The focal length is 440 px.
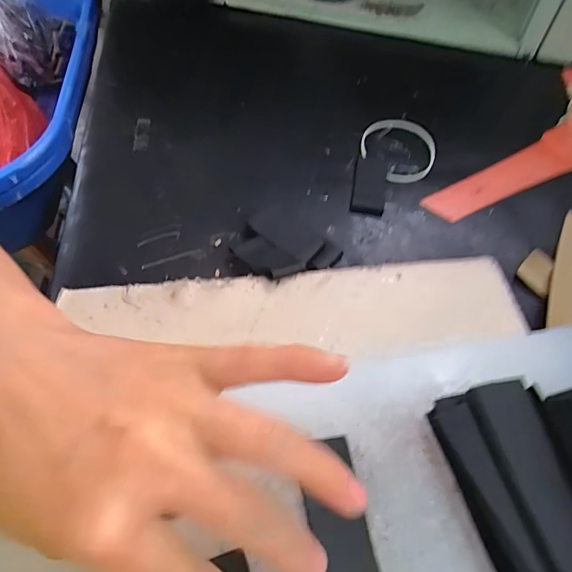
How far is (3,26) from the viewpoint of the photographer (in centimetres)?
64.0

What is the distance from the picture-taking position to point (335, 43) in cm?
55.9

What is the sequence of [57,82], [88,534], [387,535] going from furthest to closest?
[57,82], [387,535], [88,534]

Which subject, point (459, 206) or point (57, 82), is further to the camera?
point (57, 82)

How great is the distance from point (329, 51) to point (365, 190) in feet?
0.970

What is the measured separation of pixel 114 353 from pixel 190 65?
0.585 metres

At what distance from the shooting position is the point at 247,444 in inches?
5.83

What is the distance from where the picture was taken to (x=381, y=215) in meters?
0.368

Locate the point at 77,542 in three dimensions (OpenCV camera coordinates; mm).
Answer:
(-59, 73, 126)

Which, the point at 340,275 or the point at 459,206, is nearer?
the point at 340,275

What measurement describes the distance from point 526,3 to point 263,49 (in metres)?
0.314

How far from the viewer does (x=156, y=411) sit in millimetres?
146

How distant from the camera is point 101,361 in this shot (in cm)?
16.0

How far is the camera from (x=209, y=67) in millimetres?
633

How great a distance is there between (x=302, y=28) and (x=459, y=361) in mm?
476

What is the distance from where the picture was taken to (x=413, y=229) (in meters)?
0.362

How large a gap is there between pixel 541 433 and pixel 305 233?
7.97 inches

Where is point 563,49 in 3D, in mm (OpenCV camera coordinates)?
(306, -260, 489)

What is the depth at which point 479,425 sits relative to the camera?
0.699ft

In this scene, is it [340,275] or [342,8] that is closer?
[340,275]

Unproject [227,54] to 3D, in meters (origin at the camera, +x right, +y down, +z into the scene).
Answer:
(-0.080, -0.319, 0.610)

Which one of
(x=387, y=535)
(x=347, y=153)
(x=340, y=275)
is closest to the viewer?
(x=387, y=535)

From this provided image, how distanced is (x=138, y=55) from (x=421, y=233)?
514 millimetres
